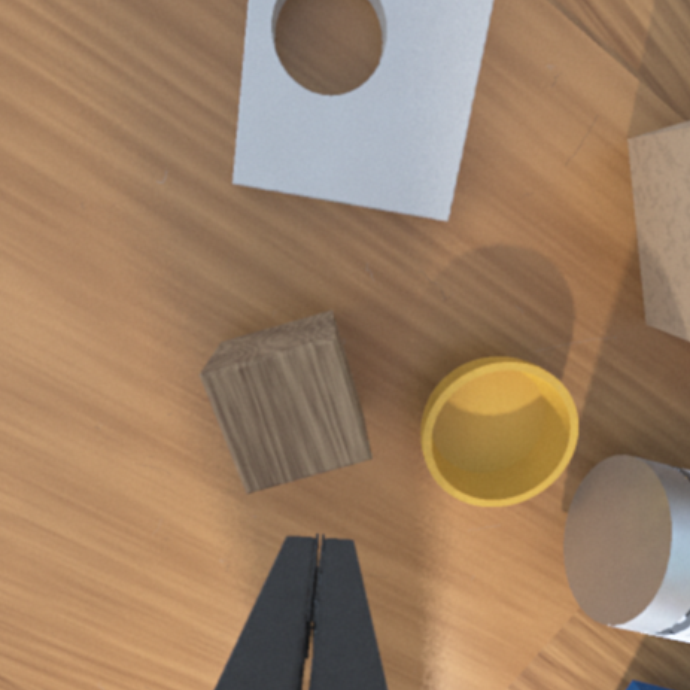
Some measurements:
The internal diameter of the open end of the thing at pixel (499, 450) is 5.5 cm.
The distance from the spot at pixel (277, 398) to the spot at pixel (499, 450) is 10.7 cm.
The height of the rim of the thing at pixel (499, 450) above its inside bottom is 1.8 cm.
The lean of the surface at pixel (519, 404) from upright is 90 degrees.
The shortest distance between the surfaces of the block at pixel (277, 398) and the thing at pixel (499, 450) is 2.2 cm.
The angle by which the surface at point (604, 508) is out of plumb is 0 degrees.
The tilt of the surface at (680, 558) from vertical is 67 degrees.
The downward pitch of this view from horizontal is 75 degrees.
